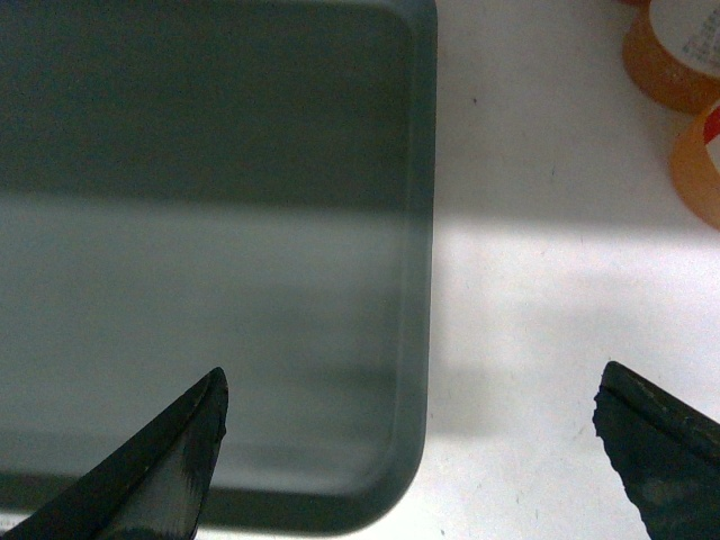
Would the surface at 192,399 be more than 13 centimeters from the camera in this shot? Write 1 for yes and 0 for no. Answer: 0
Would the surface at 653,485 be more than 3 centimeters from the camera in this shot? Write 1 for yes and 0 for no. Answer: 1
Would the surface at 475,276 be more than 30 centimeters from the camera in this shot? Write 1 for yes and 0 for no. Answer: 0
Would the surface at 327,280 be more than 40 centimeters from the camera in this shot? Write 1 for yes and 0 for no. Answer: 0
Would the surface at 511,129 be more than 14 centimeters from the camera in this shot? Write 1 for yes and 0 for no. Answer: 1
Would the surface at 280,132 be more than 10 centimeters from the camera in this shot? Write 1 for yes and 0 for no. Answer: 1
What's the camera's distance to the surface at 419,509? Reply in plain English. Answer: The surface at 419,509 is at a depth of 15.3 centimeters.
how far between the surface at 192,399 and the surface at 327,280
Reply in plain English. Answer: The vector from the surface at 192,399 to the surface at 327,280 has a length of 9.5 centimeters.
